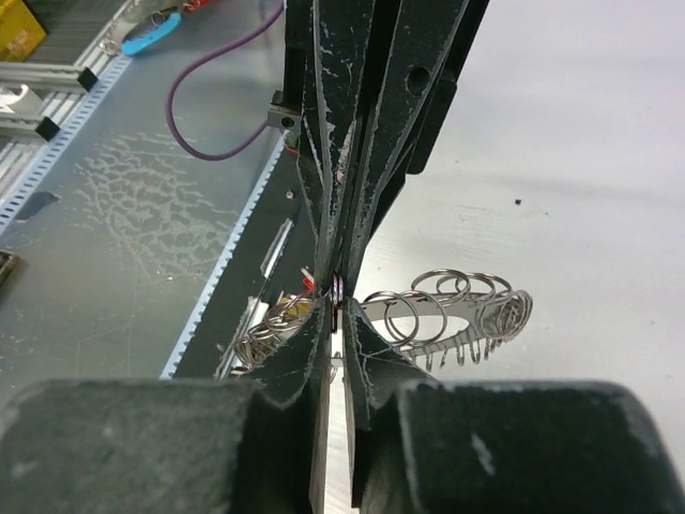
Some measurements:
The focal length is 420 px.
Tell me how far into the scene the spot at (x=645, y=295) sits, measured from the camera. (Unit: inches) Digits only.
13.7
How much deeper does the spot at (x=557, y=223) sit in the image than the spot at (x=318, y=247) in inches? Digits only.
9.7
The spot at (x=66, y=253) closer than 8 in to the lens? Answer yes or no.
no
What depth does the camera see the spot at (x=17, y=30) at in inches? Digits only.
93.3
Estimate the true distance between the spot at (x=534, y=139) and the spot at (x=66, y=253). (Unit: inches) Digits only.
22.2
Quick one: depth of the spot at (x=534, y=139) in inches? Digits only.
17.5
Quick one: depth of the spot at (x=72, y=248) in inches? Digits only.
20.1
